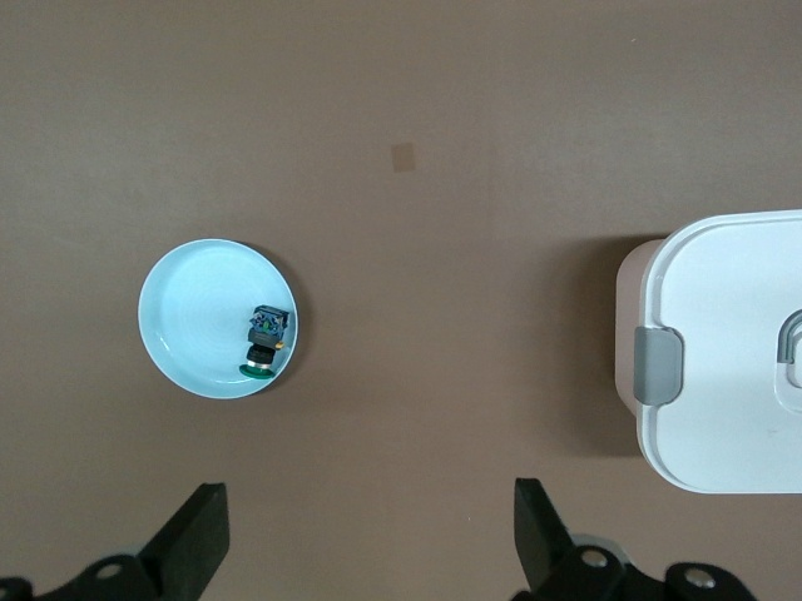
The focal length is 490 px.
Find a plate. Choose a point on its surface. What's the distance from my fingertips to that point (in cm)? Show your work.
Where the fingertips would meet: at (374, 489), depth ~ 16.4 cm
Plate: at (204, 288), depth ~ 56.2 cm
Forward = object depth - fingertip depth = 56.2 - 16.4 = 39.8 cm
Right of the fingertips ~ -22.2 cm
Down from the fingertips ~ -8.2 cm
Straight-line distance = sqrt(forward**2 + right**2 + down**2) = sqrt(39.8**2 + (-22.2)**2 + (-8.2)**2) = 46.3 cm
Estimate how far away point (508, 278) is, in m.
0.54
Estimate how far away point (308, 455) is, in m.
0.59
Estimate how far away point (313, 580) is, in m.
0.62
